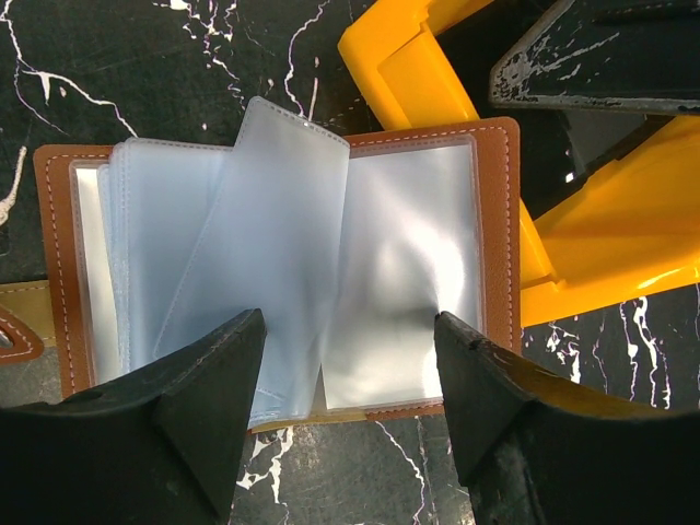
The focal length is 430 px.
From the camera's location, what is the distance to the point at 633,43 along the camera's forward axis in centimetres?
11.4

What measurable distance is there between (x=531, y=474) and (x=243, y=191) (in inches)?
4.55

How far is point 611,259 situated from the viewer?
0.142 metres

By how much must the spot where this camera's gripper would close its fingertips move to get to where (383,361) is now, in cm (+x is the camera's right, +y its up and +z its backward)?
(1.4, -1.5, -0.7)

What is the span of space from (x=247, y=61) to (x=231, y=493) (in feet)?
0.469

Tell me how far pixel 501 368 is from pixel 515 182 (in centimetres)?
7.2

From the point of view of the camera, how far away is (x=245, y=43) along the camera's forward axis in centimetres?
15.5

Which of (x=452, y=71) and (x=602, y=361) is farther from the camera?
(x=602, y=361)

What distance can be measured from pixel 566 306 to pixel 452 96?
80 millimetres

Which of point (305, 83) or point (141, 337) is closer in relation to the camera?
point (141, 337)

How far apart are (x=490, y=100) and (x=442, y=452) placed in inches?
5.67

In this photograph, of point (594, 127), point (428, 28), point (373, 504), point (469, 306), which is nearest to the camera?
point (428, 28)

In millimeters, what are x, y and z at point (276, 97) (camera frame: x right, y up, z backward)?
(-28, 63, -159)

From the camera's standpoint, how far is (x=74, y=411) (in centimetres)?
6.0

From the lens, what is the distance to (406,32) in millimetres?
126

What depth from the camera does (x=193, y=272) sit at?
0.142 meters

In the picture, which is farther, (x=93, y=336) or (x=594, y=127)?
(x=594, y=127)

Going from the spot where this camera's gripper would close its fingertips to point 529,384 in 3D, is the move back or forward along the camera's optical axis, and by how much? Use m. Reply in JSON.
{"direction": "back", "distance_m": 0.065}

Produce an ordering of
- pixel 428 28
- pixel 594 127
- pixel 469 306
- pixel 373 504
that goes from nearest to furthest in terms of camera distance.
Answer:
1. pixel 428 28
2. pixel 469 306
3. pixel 373 504
4. pixel 594 127

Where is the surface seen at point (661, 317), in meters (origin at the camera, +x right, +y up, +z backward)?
(0.168, -0.028, -0.229)

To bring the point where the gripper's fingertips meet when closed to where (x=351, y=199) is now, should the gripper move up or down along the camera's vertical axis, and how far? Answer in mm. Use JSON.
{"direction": "up", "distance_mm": 43}

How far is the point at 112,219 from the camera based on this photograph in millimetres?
132

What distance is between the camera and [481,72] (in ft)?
0.587

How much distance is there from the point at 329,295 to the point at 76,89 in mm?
108

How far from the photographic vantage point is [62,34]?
0.448 feet

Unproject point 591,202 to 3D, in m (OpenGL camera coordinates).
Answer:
(0.103, 0.027, -0.182)

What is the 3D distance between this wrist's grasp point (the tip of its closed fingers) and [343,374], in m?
0.022
